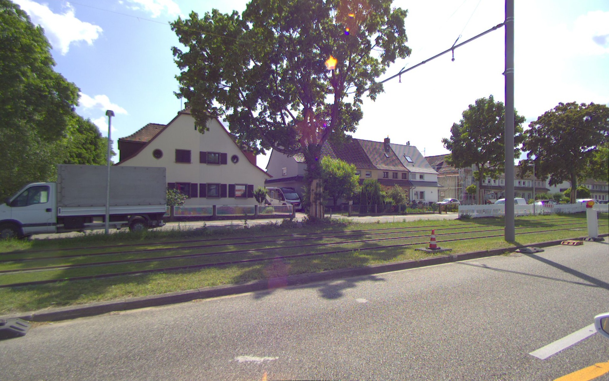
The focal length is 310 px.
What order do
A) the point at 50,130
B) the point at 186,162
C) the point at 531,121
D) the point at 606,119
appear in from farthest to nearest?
1. the point at 531,121
2. the point at 606,119
3. the point at 186,162
4. the point at 50,130

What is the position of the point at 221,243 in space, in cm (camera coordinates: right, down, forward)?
(-276, 159, 1013)

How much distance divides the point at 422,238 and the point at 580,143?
37.5 metres

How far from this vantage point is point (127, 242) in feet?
33.7

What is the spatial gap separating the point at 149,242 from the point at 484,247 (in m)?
10.5

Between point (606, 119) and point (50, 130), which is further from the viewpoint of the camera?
point (606, 119)

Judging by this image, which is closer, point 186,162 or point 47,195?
point 47,195

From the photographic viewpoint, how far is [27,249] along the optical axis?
8.88 meters

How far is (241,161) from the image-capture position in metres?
29.7

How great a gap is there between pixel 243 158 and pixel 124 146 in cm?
996

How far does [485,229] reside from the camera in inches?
596

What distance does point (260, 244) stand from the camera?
9981mm

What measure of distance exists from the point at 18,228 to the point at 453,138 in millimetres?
28332

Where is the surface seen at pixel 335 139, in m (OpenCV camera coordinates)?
(1.77, -3.21, 19.43)

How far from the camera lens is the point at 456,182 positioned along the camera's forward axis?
53.5 m

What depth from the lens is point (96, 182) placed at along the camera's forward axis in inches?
487

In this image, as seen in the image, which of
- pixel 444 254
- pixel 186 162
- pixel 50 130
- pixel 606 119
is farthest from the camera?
pixel 606 119

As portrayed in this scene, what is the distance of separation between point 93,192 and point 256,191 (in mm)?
16988

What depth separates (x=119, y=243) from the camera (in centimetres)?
1016

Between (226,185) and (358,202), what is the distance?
12.6 meters

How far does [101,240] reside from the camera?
10.6 m

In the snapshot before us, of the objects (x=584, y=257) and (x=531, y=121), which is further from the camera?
(x=531, y=121)

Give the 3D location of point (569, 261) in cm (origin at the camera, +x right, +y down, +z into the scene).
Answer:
(635, 159, 755)
